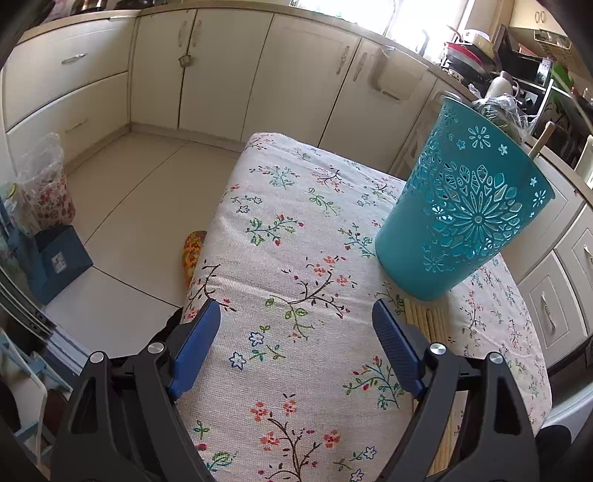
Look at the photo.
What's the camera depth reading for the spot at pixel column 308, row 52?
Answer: Looks like 68.3 centimeters.
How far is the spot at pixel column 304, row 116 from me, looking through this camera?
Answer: 89.6 centimeters from the camera.
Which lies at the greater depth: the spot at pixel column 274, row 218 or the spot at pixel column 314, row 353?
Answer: The more distant is the spot at pixel column 274, row 218.
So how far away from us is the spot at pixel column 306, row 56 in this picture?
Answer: Somewhere near 70.1 centimeters.
